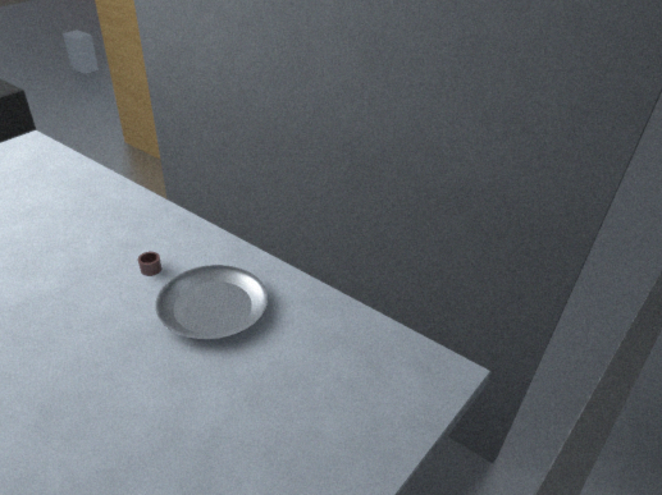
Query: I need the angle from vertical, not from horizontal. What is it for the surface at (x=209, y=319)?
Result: around 90°
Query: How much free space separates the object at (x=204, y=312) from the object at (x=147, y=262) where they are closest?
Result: around 4.4cm
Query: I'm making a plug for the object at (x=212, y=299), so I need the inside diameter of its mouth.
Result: around 16.8cm
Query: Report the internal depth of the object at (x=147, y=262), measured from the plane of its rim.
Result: around 1.9cm
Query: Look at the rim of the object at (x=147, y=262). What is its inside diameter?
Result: around 2.8cm
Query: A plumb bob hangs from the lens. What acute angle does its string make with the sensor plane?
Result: around 36°
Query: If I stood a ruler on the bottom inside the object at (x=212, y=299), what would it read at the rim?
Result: around 1.5cm
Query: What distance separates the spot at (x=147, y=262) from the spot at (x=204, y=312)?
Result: around 16.2cm
